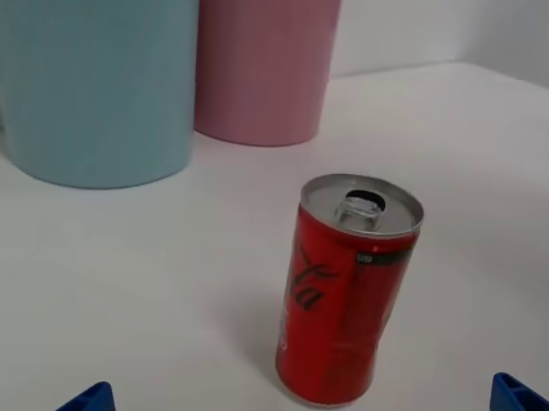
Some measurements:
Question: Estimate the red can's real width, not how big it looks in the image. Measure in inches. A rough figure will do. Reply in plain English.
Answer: Roughly 2 inches.

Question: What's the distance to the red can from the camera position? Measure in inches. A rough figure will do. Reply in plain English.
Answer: The red can sits about 8 inches away.

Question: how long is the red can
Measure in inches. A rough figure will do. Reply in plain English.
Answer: 4 inches.

